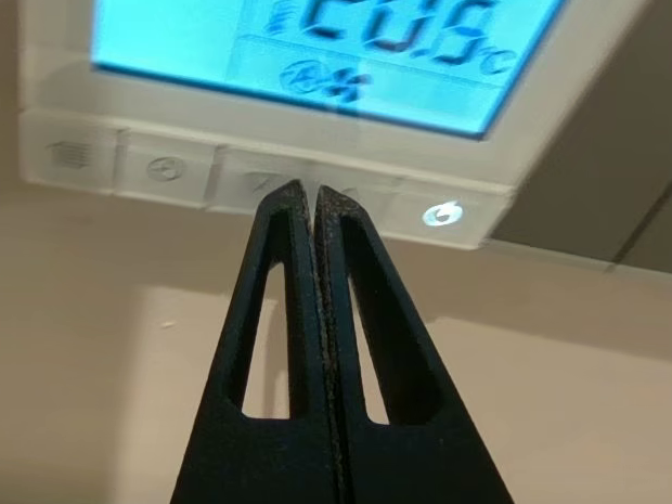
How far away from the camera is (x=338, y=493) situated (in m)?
0.076

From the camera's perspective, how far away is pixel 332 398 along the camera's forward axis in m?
0.089

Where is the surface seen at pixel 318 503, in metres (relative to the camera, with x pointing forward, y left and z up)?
(0.074, 0.002, -0.026)

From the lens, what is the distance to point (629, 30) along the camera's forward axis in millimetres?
112

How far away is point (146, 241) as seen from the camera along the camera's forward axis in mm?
152

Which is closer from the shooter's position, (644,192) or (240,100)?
(240,100)

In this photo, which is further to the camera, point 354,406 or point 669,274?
point 669,274

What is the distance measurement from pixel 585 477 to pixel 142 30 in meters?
0.228

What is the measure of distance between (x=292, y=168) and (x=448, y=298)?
7.1 cm

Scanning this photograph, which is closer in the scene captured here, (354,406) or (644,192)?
(354,406)

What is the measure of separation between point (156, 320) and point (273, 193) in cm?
6.9

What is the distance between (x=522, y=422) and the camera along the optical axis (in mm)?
227

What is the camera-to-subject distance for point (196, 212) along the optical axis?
0.482ft

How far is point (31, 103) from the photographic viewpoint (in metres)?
0.104

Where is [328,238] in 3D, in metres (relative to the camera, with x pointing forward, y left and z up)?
(0.110, 0.001, 0.002)

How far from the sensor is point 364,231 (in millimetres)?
113

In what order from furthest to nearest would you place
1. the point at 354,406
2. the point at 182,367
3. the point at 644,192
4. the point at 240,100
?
the point at 182,367 > the point at 644,192 > the point at 240,100 > the point at 354,406

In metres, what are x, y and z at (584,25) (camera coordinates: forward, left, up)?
(0.106, -0.036, 0.033)

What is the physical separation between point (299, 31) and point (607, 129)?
57mm

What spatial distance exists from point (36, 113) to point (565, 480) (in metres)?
0.226

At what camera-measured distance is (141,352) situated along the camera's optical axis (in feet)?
0.599

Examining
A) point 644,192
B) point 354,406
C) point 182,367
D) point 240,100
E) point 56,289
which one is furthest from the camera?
point 182,367
